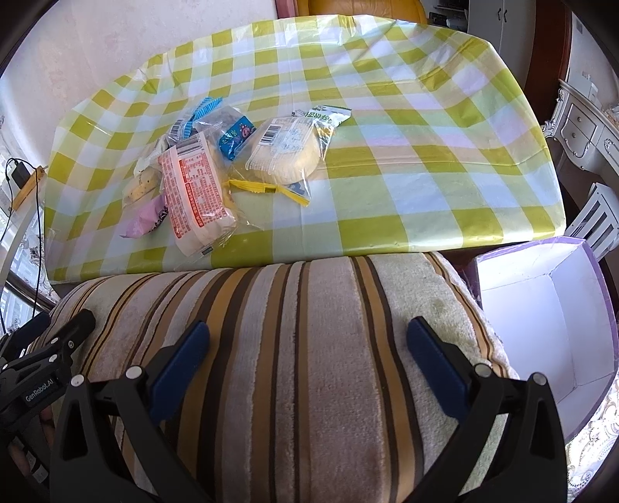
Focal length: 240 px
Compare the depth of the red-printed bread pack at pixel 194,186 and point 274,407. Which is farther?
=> the red-printed bread pack at pixel 194,186
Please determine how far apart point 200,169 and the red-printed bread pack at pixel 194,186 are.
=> 0.017 m
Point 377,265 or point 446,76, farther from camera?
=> point 446,76
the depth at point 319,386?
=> 0.085 m
